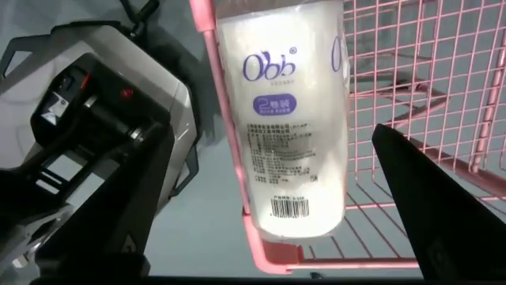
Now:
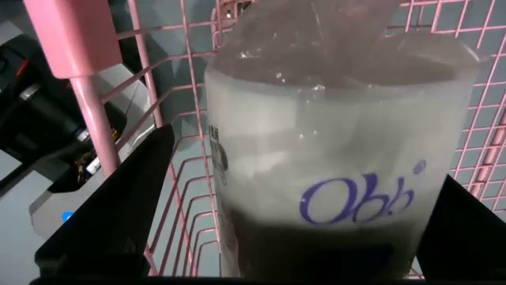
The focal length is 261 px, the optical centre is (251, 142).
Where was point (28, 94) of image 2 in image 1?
[89, 104]
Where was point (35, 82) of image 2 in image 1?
[94, 94]
